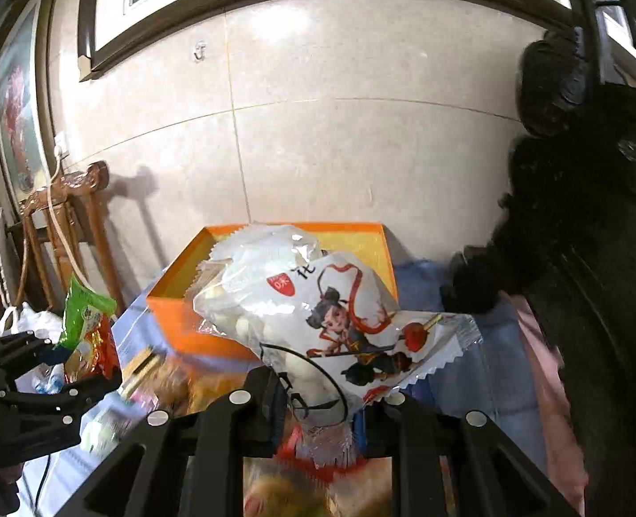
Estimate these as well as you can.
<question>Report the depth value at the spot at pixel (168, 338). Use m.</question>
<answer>0.370 metres.</answer>
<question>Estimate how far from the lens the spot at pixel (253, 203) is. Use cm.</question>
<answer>51.1 centimetres.</answer>
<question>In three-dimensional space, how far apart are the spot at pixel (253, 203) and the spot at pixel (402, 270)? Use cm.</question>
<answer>31.4 centimetres.</answer>
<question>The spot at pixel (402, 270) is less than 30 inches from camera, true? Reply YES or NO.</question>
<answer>YES.</answer>
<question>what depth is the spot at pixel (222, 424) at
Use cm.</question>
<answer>6.1 centimetres.</answer>
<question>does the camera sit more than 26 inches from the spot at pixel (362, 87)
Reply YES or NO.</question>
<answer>NO.</answer>
